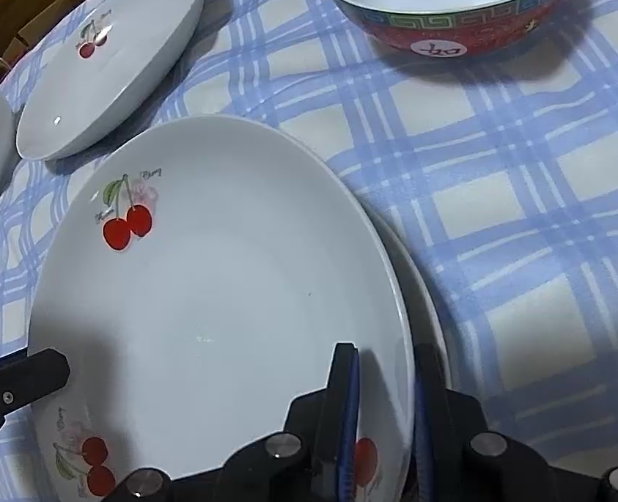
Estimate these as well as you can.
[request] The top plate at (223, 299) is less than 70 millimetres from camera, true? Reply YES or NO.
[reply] NO.
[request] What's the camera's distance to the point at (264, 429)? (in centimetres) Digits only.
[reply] 15.1
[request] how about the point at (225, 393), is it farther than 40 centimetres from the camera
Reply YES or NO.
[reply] NO.
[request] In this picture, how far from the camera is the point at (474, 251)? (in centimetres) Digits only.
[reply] 14.0
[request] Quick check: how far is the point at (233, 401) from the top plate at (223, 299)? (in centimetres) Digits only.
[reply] 3.9
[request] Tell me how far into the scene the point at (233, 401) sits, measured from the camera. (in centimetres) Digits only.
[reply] 16.2
